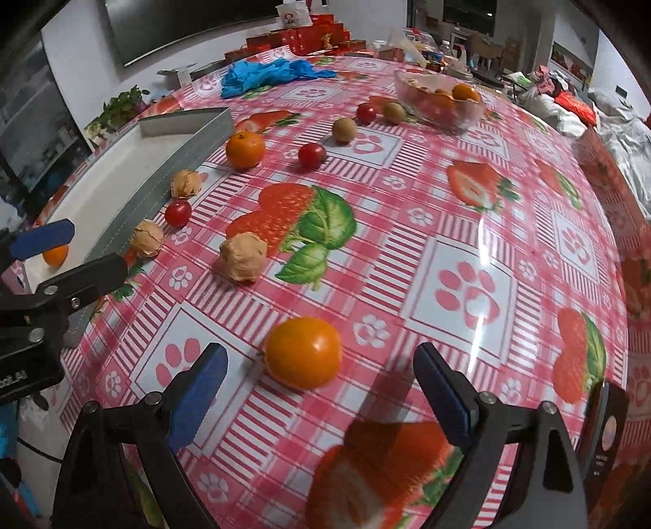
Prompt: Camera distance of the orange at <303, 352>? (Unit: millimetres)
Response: 100mm

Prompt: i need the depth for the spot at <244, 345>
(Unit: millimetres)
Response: 131mm

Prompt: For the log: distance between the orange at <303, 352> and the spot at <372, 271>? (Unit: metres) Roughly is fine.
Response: 0.07m

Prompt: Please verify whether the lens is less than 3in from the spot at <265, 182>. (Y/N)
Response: N

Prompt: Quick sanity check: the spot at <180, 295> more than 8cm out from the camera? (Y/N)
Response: Y

